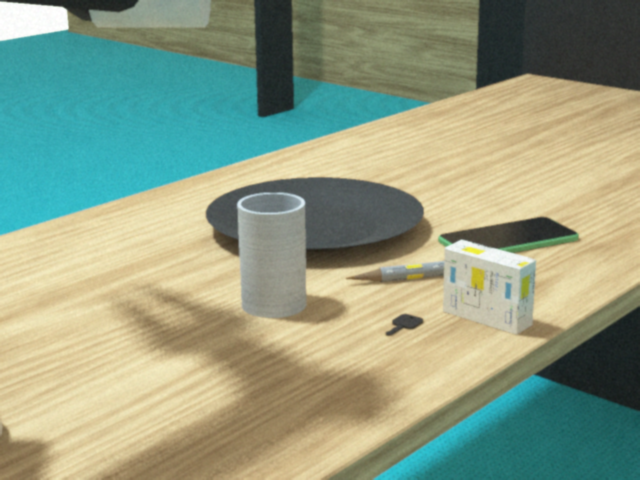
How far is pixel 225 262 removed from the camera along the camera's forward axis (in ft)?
4.123

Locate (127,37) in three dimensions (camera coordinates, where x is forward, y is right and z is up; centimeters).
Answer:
(582.0, -98.9, 104.0)

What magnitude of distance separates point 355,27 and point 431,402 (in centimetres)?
390.8

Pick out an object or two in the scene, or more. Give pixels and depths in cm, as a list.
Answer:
- plate (330, 210): 140.6 cm
- box (489, 286): 107.8 cm

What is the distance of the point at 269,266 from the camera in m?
1.097

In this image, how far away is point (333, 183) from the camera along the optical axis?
1.458 meters

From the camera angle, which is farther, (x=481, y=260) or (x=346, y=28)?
(x=346, y=28)

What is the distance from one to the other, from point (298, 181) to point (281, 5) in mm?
2943

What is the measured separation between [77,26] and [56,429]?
17.897 ft

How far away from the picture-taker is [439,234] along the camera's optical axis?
1333 millimetres

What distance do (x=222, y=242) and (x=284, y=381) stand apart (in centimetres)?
35.7

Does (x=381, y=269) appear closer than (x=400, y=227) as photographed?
Yes

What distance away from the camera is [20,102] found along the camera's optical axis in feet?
15.220

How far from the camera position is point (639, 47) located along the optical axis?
198.4 centimetres

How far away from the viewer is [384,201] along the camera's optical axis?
140.6 centimetres

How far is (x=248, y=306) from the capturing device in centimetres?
112.3

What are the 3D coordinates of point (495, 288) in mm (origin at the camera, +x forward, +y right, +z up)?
(1074, 166, -46)

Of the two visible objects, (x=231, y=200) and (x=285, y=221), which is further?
(x=231, y=200)
